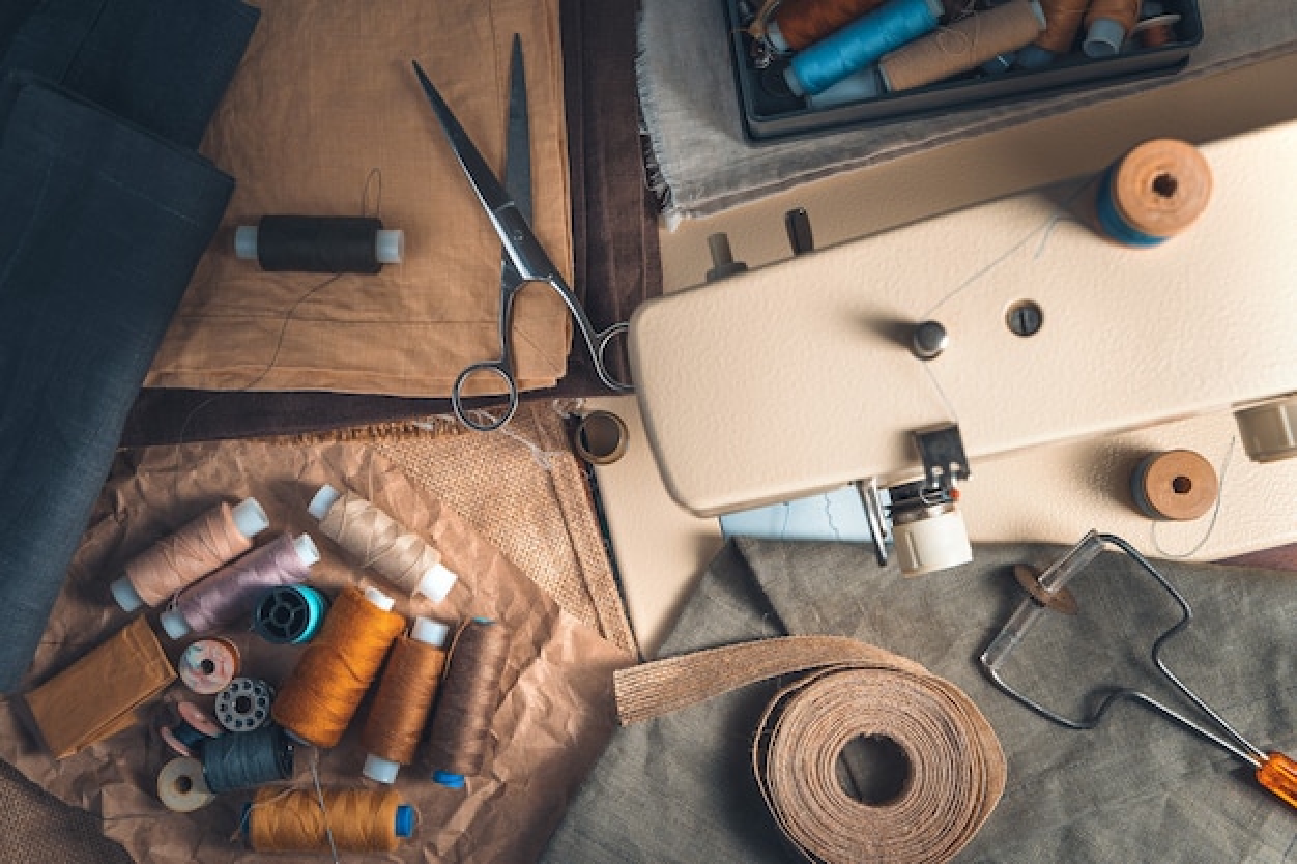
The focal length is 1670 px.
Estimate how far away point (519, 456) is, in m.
0.652
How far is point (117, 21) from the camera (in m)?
0.595
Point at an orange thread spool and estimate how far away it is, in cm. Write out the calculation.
Position in the image: (328, 821)
Opposite edges: (245, 821), (413, 819)
Size in pixels = sqrt((413 - 245)^2 + (821 - 819)^2) = 168 px
Physical size ≈ 6.5 cm
Depth = focal length * physical size / size in pixels = 1670 * 6.5 / 168 = 64.6 cm
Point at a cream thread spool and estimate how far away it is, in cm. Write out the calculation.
Position in the image: (382, 543)
Opposite edges: (315, 496), (448, 591)
Size in pixels = sqrt((448 - 315)^2 + (591 - 496)^2) = 163 px
Physical size ≈ 6.3 cm
Depth = focal length * physical size / size in pixels = 1670 * 6.3 / 163 = 64.5 cm
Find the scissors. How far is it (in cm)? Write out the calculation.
Position in the image: (516, 249)
Opposite edges: (512, 415), (516, 38)
Size in pixels = sqrt((516 - 512)^2 + (415 - 38)^2) = 377 px
Physical size ≈ 13.4 cm
Depth = focal length * physical size / size in pixels = 1670 * 13.4 / 377 = 59.4 cm
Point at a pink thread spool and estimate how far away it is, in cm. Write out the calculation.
Position in the image: (239, 585)
Opposite edges: (162, 628), (313, 543)
Size in pixels = sqrt((313 - 162)^2 + (628 - 543)^2) = 173 px
Physical size ≈ 6.8 cm
Depth = focal length * physical size / size in pixels = 1670 * 6.8 / 173 = 65.6 cm
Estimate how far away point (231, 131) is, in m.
0.612
